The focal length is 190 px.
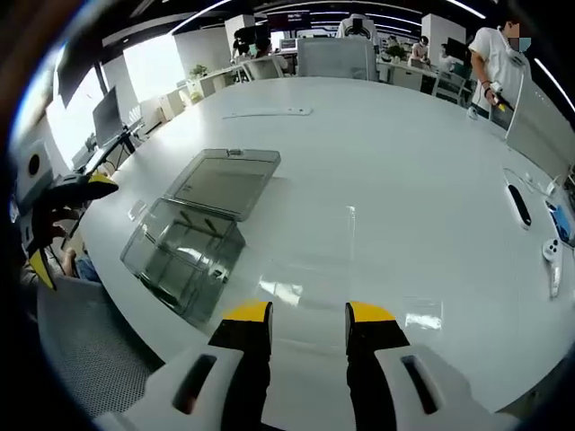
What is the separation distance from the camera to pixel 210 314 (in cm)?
16.9

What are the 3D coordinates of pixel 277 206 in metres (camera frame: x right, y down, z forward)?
(-0.034, -0.017, 0.256)

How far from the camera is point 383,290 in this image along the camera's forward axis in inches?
6.79

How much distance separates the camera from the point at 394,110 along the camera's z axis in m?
0.460

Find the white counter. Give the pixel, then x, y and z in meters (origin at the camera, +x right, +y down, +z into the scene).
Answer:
(404,135), at (0.236, -0.193, 0.361)

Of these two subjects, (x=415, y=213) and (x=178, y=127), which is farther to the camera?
(x=178, y=127)

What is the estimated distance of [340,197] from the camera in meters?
0.255

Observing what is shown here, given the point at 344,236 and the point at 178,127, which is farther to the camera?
the point at 178,127

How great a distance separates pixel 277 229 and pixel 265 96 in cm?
64.1

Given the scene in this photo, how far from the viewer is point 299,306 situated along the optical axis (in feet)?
0.566

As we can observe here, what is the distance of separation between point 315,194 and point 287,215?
0.172 ft

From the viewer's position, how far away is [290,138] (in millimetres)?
369

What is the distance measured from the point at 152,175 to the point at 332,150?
448mm

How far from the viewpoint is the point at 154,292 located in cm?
14.7

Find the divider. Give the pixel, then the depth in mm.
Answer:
[314, 246], 213 mm

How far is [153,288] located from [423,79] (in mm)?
3098

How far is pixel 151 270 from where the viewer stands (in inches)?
8.01

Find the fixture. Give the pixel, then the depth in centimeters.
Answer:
(183,251), 22.1 centimeters

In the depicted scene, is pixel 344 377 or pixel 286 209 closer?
pixel 344 377

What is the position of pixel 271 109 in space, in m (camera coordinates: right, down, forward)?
(-0.094, -0.334, 0.503)
